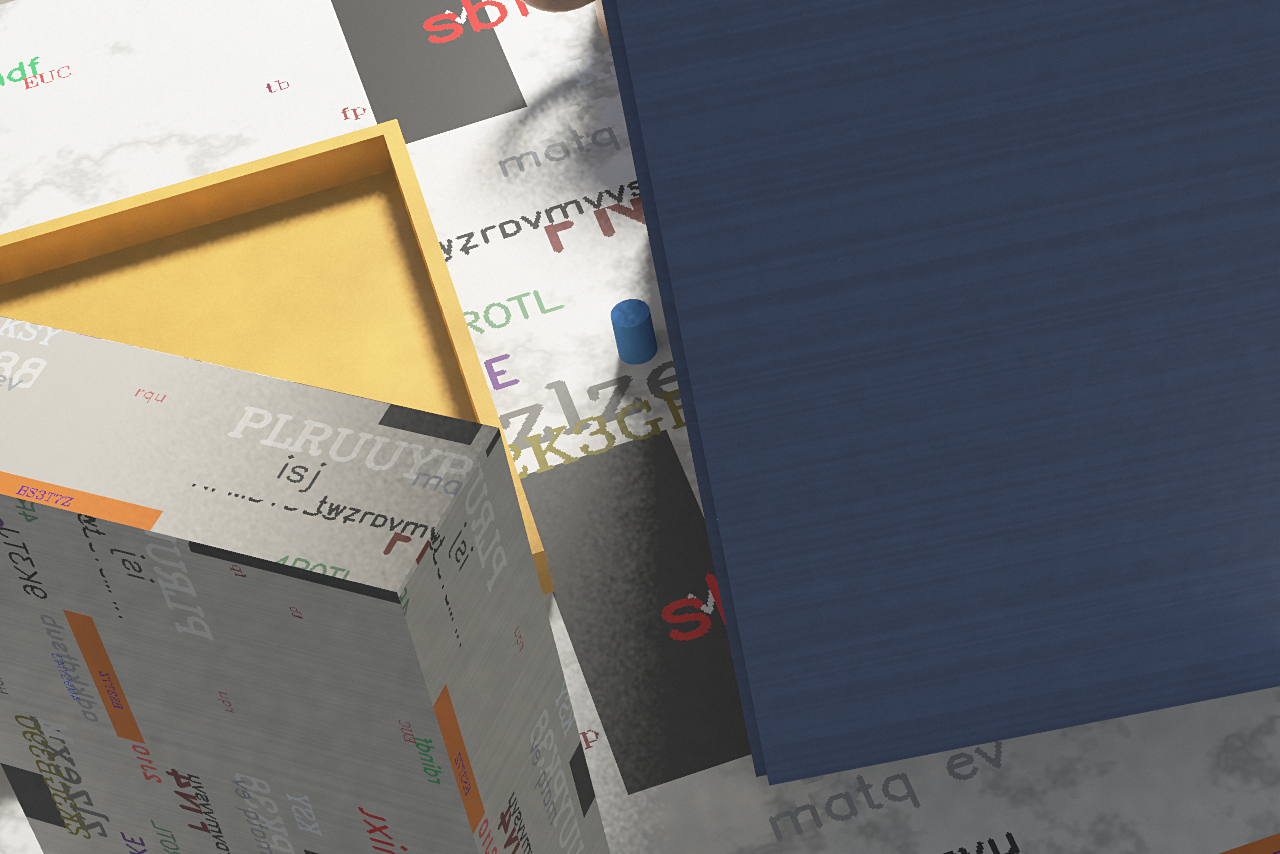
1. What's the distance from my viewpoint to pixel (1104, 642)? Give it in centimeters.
97.4 centimeters
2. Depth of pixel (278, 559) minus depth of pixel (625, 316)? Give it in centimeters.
-31.6 centimeters
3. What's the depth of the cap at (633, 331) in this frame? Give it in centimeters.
112.3 centimeters
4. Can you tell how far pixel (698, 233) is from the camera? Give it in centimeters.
83.2 centimeters
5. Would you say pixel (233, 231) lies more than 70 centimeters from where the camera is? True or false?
true
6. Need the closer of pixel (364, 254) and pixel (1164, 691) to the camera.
pixel (1164, 691)
